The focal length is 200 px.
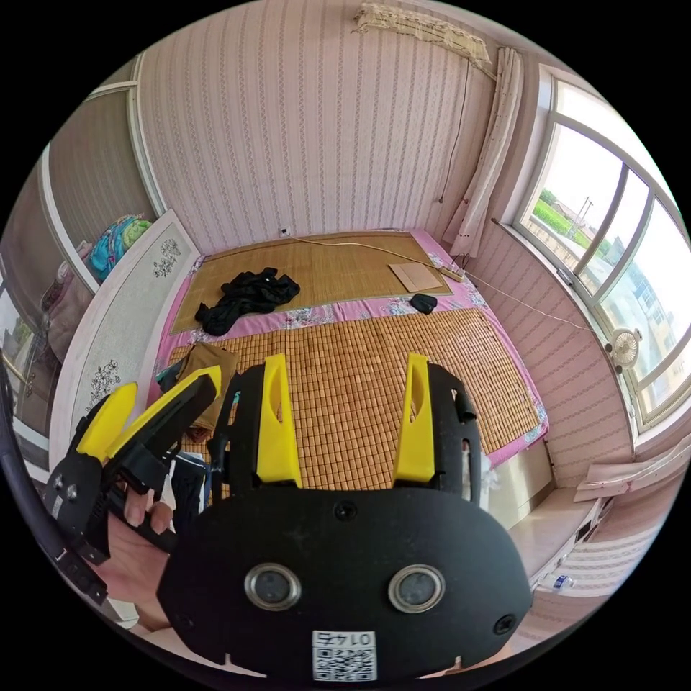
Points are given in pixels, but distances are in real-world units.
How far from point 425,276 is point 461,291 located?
10.18 inches

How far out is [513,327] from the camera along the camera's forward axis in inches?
52.71

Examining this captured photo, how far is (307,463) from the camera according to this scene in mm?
653

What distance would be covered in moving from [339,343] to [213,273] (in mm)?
1081

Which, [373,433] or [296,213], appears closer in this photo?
[373,433]

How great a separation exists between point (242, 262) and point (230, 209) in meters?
0.447

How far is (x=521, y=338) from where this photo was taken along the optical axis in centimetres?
127.2

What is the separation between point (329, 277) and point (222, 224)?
3.309 feet

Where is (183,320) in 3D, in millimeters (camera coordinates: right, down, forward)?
(-975, -200, 964)

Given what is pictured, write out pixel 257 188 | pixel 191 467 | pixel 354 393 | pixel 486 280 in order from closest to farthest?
pixel 191 467 < pixel 354 393 < pixel 257 188 < pixel 486 280

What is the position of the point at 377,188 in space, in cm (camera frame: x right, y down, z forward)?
(23.7, -125.7, 122.6)

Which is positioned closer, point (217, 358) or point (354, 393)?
point (217, 358)

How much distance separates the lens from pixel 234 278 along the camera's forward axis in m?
1.093

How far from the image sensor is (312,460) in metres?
0.661

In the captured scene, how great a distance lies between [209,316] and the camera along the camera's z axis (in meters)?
0.920

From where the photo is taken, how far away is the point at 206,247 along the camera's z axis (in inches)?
50.68

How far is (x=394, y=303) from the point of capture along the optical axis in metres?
1.064

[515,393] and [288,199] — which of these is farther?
[288,199]

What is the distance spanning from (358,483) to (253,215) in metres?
1.766

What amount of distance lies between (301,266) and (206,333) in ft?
2.305

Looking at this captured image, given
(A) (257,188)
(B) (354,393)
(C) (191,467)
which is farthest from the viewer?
(A) (257,188)

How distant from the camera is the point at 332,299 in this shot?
3.477 ft

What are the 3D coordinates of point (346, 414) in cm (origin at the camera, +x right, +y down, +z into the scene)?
(0.1, 23.0, 75.5)
